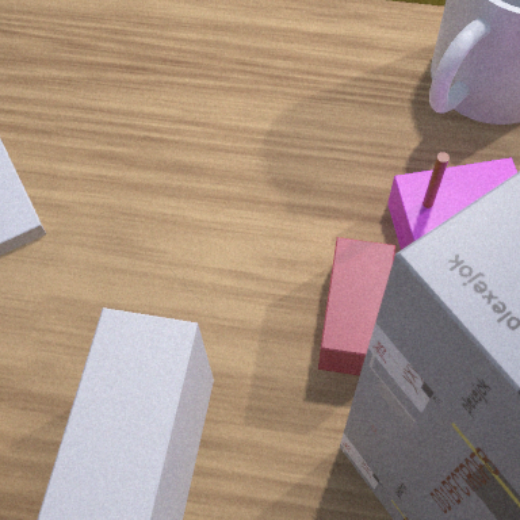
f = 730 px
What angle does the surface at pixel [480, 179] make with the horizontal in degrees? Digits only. 0
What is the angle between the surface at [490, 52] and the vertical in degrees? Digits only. 0
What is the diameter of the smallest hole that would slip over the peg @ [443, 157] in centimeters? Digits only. 0.6
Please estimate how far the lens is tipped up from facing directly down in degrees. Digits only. 27
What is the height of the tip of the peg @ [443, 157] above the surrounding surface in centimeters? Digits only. 4.1
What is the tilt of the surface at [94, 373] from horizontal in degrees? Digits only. 0
